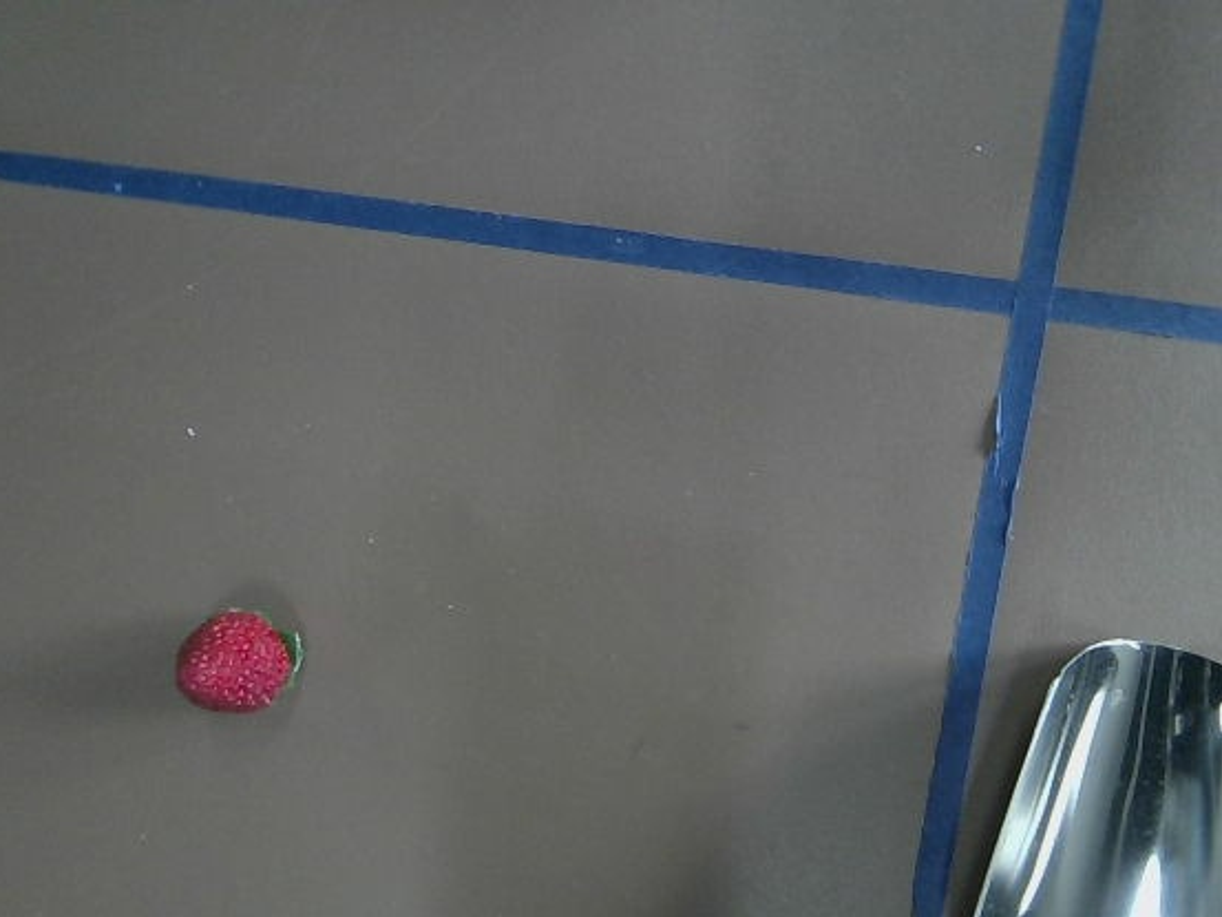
<question>width of the strawberry?</question>
<answer>It's about 3.2 centimeters across.</answer>
<question>How far is it from the metal scoop at (1161, 862) over to the strawberry at (235, 661)?</question>
<answer>I get 26.7 centimeters.</answer>
